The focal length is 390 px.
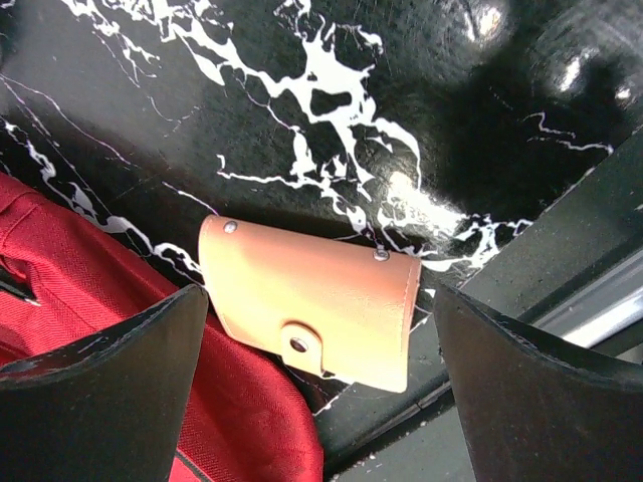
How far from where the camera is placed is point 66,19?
0.592 ft

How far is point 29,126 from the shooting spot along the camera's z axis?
22.9cm

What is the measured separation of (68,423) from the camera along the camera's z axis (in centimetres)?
6.8

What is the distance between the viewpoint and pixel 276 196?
0.183 metres

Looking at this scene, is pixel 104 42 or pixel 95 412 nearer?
pixel 95 412

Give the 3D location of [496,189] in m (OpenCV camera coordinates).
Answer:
(0.062, -0.020, 0.142)

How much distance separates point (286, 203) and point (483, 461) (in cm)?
12.6

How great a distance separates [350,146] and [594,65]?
0.269ft

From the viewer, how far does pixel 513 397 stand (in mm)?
84

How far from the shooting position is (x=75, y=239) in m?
0.202

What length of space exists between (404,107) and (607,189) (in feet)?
0.252

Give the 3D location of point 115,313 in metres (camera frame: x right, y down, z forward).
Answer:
(-0.104, 0.034, 0.193)

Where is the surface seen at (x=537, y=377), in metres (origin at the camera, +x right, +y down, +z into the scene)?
(0.040, 0.025, 0.074)

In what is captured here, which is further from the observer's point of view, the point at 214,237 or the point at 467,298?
the point at 214,237

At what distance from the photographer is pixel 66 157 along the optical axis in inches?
9.03

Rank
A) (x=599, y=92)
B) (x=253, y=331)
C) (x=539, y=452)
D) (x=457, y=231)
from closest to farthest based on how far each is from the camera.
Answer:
(x=539, y=452) → (x=599, y=92) → (x=457, y=231) → (x=253, y=331)

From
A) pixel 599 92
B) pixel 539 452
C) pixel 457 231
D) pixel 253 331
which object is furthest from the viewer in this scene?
pixel 253 331

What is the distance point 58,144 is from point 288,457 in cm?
23.5

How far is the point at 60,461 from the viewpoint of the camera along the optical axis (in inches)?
2.62

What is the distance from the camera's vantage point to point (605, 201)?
13.9 cm

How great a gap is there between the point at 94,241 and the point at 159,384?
0.140m

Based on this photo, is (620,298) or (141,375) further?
(620,298)

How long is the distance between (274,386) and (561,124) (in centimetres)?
19.7
